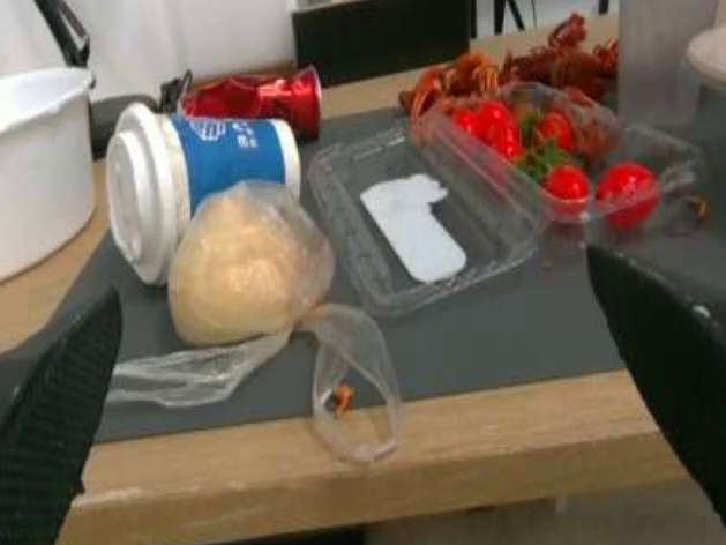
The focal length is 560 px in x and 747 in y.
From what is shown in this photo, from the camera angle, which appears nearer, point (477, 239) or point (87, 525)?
point (87, 525)

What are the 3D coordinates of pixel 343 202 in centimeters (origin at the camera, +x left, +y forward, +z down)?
(1.6, 42.7, -4.0)

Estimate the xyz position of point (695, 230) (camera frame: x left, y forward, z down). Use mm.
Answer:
(-191, 346, -19)

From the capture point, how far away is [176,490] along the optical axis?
237 mm

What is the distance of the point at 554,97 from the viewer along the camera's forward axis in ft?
1.54

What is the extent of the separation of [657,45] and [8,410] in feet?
1.62

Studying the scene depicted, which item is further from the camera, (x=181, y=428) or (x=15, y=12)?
(x=15, y=12)

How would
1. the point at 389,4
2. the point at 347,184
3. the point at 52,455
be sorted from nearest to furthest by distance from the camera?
the point at 52,455 < the point at 347,184 < the point at 389,4

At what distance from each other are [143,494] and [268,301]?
0.10 meters

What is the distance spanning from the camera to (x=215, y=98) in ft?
1.69

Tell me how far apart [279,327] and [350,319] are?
38 mm

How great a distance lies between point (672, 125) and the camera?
0.48m

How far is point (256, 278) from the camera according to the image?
29.5 centimetres

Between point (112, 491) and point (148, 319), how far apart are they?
0.381 ft

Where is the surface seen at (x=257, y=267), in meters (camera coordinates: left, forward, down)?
(0.057, 0.296, -0.002)

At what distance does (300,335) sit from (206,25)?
0.56 metres

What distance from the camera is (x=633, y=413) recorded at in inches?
9.60

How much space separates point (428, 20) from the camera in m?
0.73

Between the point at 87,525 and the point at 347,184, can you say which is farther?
the point at 347,184

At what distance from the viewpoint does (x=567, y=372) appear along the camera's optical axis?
0.27m

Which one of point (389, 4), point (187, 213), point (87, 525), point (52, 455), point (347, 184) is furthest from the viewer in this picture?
point (389, 4)

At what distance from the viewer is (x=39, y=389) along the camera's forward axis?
83 millimetres

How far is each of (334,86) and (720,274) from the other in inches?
20.13
